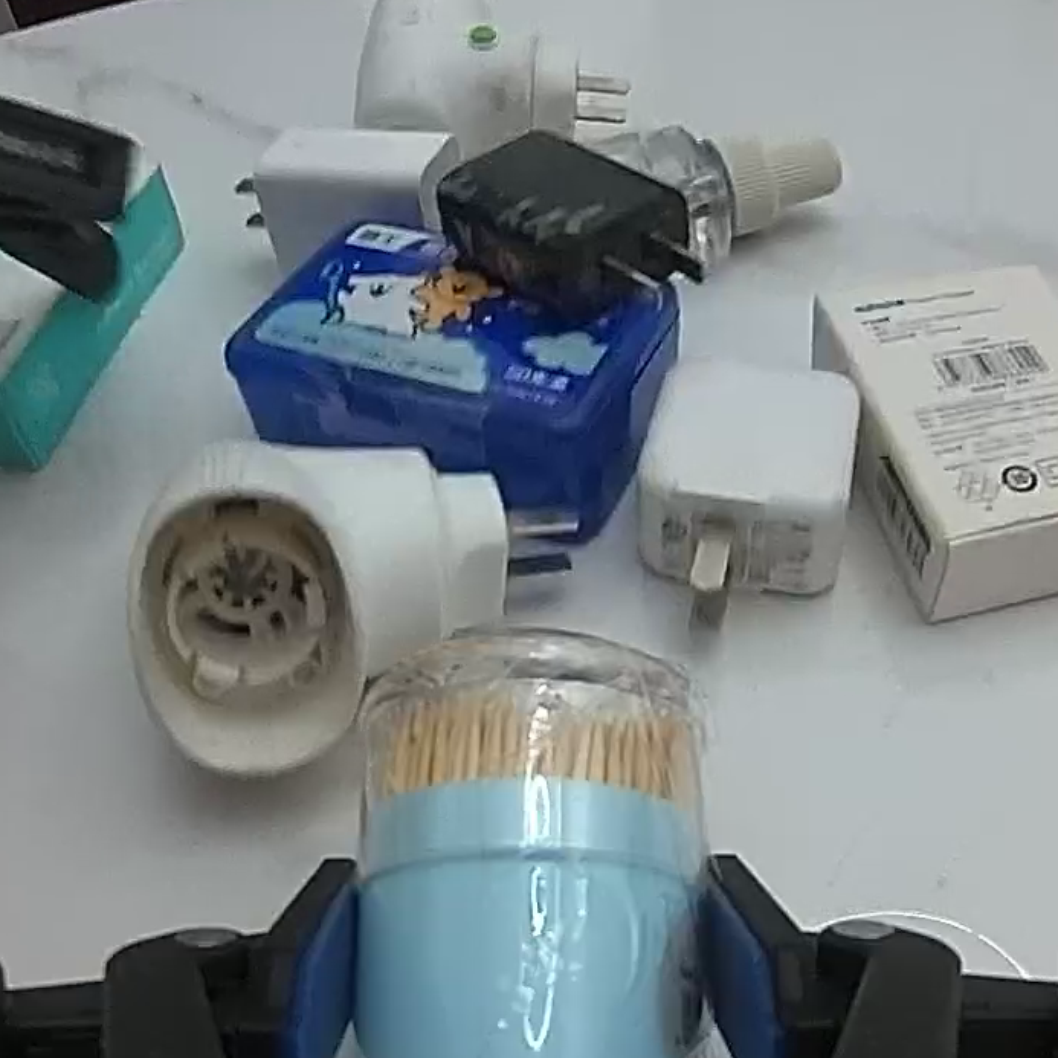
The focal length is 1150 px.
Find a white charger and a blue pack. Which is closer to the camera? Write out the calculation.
White charger: at (748, 454), depth ≈ 21.2 cm
Blue pack: at (383, 342), depth ≈ 23.7 cm
Depths: 21.2 < 23.7
Answer: white charger
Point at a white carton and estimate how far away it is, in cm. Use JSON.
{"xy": [1012, 474], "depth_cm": 20.3}
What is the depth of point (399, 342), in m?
0.236
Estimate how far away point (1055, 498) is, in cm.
19.8
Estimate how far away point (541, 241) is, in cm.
22.0
